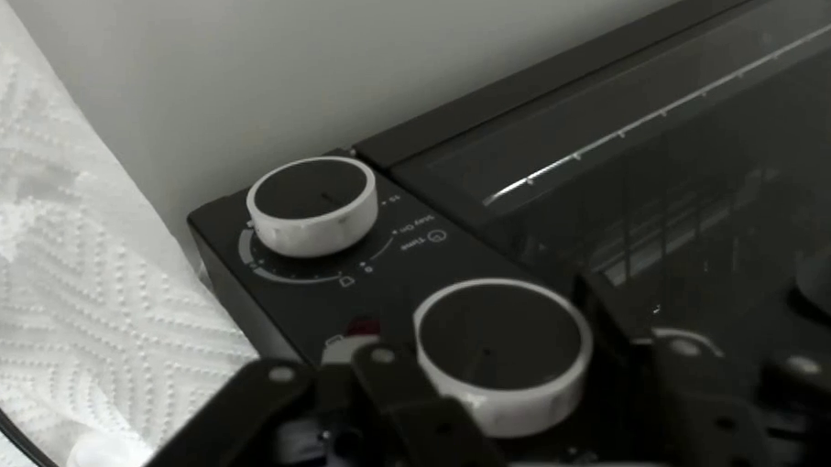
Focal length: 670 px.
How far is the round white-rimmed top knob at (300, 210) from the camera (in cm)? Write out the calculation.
Real span: about 4.0 cm
Endpoints: (254, 225), (375, 188)
Span in pixels = sqrt((375 - 254)^2 + (225 - 188)^2) = 127 px
Distance = focal length * real span / span in pixels = 670 * 4.0 / 127 = 21.1 cm
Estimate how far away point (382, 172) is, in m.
0.263
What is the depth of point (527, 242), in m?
0.218
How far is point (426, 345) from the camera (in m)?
0.153
